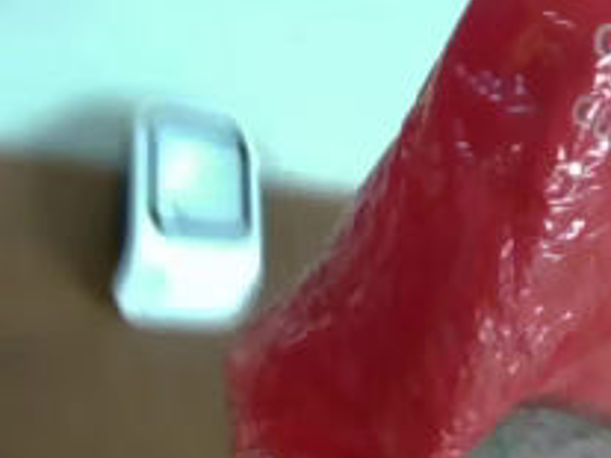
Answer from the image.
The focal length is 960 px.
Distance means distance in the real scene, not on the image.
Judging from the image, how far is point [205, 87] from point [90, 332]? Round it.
I get 19 centimeters.
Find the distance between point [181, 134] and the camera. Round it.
Approximately 66 centimeters.
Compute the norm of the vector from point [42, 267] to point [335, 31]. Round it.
It's about 26 centimeters.
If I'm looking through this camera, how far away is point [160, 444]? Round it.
Its depth is about 61 centimeters.
